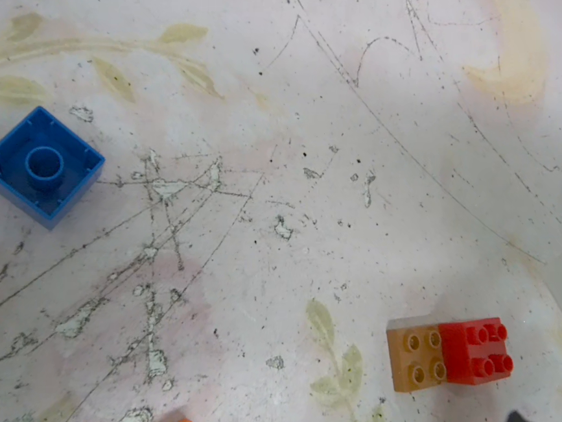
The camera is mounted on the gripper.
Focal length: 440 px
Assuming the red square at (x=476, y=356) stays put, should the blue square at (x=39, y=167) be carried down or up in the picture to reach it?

Down.

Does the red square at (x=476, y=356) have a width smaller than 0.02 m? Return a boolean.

False

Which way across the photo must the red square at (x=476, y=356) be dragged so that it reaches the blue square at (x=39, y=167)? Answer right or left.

Left.

